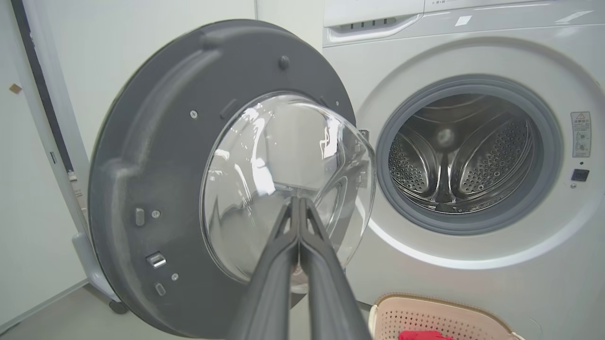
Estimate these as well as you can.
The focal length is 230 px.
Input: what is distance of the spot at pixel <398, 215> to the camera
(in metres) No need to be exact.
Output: 0.54m.
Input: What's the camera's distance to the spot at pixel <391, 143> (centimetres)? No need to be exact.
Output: 49cm.
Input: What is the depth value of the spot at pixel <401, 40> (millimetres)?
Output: 398mm.
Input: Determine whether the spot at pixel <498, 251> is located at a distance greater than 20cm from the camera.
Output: Yes.
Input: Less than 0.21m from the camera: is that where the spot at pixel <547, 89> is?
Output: No.
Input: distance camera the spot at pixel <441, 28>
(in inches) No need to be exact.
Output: 15in.
